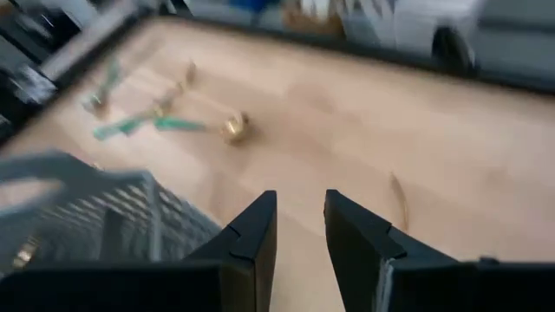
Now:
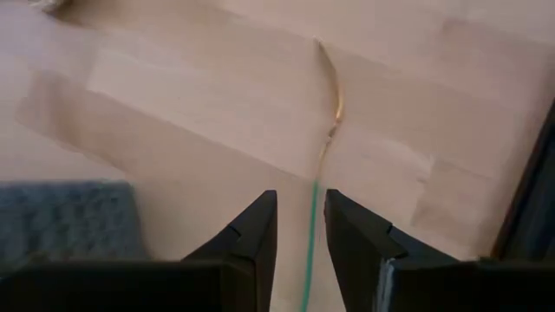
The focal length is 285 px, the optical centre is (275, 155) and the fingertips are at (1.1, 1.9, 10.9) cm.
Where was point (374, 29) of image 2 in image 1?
[435, 171]
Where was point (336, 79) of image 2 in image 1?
[405, 200]
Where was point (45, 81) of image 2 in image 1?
[214, 176]
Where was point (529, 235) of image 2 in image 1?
out of view
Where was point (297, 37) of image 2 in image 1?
[378, 171]
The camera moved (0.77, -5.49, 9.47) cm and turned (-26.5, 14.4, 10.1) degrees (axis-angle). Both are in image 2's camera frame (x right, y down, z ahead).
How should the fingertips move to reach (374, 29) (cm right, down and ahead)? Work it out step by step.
Match in image 1: (435, 171)
Lens distortion: small
Without the rotation = (435, 171) rotated by (26.5, -14.4, -10.1) degrees = (350, 15)
Shift in x = 350 − 374 = -24 px
Pixels from centre = 350 − 275 = 75 px
Depth = (focal length × move right − pixels from centre × move ahead) / shift = (285 × 0.77 − 75 × 9.47) / (-24) = (219.45 − 710.25) / (-24) = -490.8 / (-24) = 20.4 cm
Right of the camera = (x − centre x) × depth / focal length = (374 − 275) × 20.4 / 285 = 7.1 cm
Down from the camera = (y − centre y) × depth / focal length = (29 − 155) × 20.4 / 285 = -9.0 cm
Offset = (right, down, depth) − fingertips = (7.1, -9.0, 20.4) − (1.1, 1.9, 10.9) = (6.0, -10.9, 9.5) cm
Between the fingers? no
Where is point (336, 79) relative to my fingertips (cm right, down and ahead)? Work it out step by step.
Match in image 1: (405, 200)
Lens distortion: small
Without the rotation = (405, 200) rotated by (26.5, -14.4, -10.1) degrees = (323, 50)
Shift in y = 50 − 79 = -29 px
Pixels from centre = 50 − 155 = -105 px
Depth = (focal length × move down − pixels from centre × move ahead) / shift = (285 × (-5.49) − (-105) × 9.47) / (-29) = (-1564.65 − (-994.35)) / (-29) = -570.3 / (-29) = 19.7 cm
Right of the camera = (x − centre x) × depth / focal length = (336 − 275) × 19.7 / 285 = 4.2 cm
Down from the camera = (y − centre y) × depth / focal length = (79 − 155) × 19.7 / 285 = -5.3 cm
Offset = (right, down, depth) − fingertips = (4.2, -5.3, 19.7) − (1.1, 1.9, 10.9) = (3.1, -7.2, 8.8) cm
Between the fingers? no
